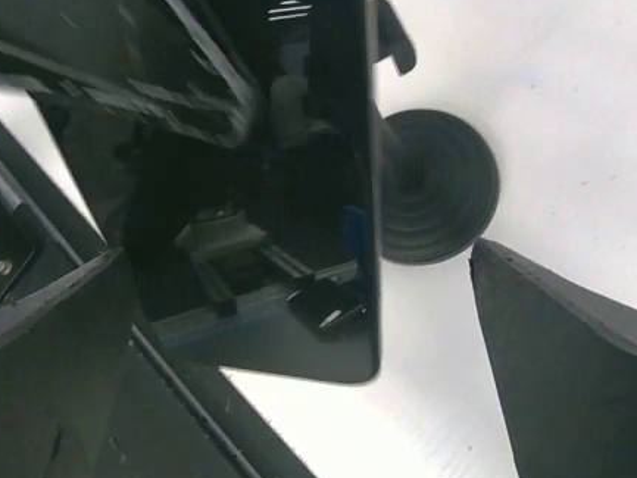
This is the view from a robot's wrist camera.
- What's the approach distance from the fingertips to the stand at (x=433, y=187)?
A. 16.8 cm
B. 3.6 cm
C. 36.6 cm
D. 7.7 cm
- A.
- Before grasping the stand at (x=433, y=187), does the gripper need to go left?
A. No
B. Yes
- A.
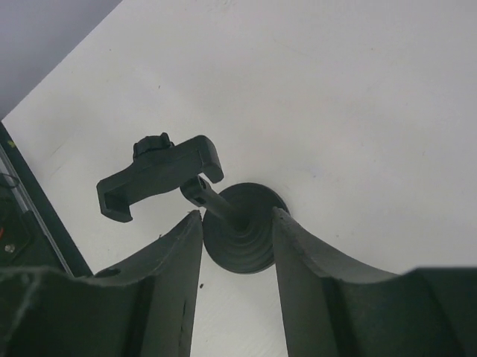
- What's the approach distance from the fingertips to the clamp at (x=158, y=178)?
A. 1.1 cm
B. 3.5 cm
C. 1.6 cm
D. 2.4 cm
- B.
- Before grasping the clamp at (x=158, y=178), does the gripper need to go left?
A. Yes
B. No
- A.
